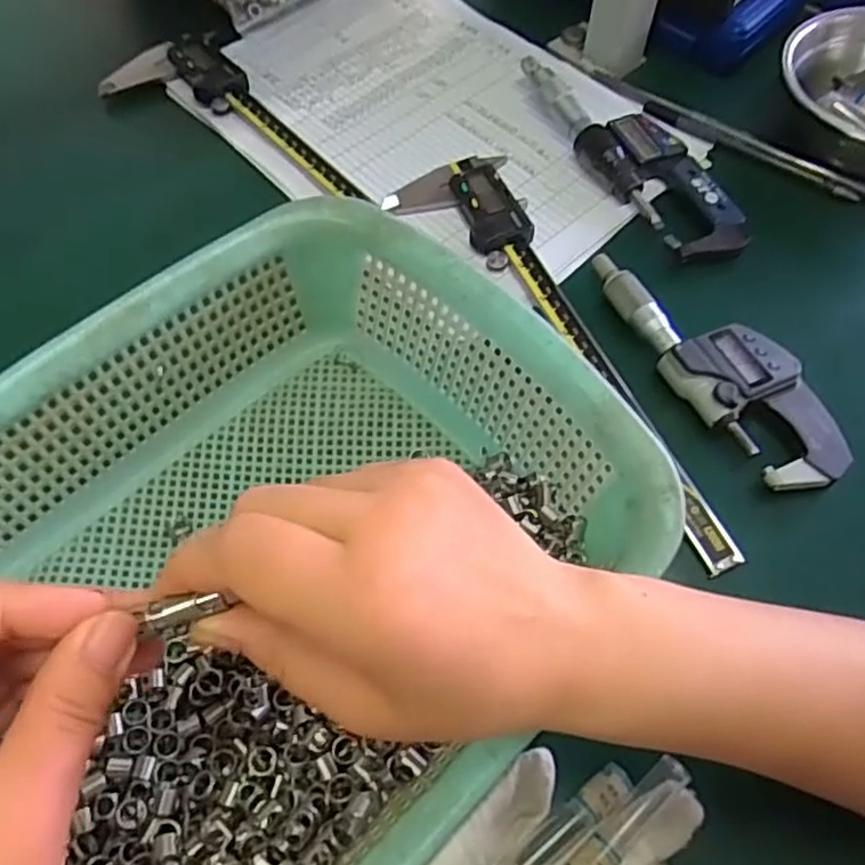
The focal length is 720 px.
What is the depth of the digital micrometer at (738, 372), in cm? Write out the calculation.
Edges: (602, 254), (830, 485)
True size ≈ 16.5 cm
Size in the image = √((830 - 602)² + (485 - 254)²) = 325 px
Distance from the camera = focal length × true size / size in the image = 720 × 16.5 / 325 = 36.6 cm
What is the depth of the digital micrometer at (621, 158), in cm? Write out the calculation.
Edges: (530, 55), (730, 255)
True size ≈ 17.4 cm
Size in the image = √((730 - 530)² + (255 - 55)²) = 283 px
Distance from the camera = focal length × true size / size in the image = 720 × 17.4 / 283 = 44.3 cm
